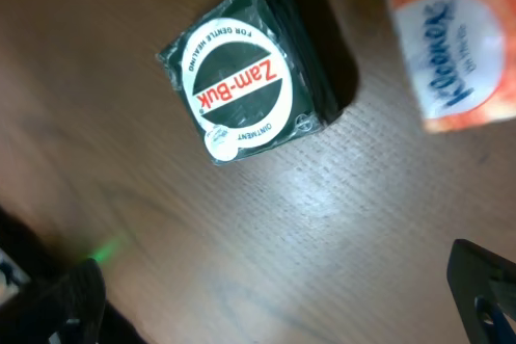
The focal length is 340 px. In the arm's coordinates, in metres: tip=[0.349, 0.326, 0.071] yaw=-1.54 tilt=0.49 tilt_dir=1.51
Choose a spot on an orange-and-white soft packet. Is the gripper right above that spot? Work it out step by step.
Orange-and-white soft packet: at (498, 27)
Spot straight below the gripper: (346, 172)
Gap right in the image ≈ 0.045 m
Gap up in the image ≈ 0.066 m
Image right, in the arm's axes = (cos(yaw), sin(yaw)) = (cos(-1.54), sin(-1.54)) = (0.031, -1.000)
Image up, in the arm's axes = (-sin(yaw), cos(yaw)) = (1.000, 0.031)
Move = gap right × image right + gap up × image up = 0.045 × (0.031, -1.000) + 0.066 × (1.000, 0.031) = (0.067, -0.043) m
Goal = tip + move = (0.349, 0.326) + (0.067, -0.043) = (0.416, 0.283) m
Length of the move = √(0.067² + (-0.043)²) = 0.080 m
Lined up (within 0.02 m)? 0.080 ≥ 0.02, so no
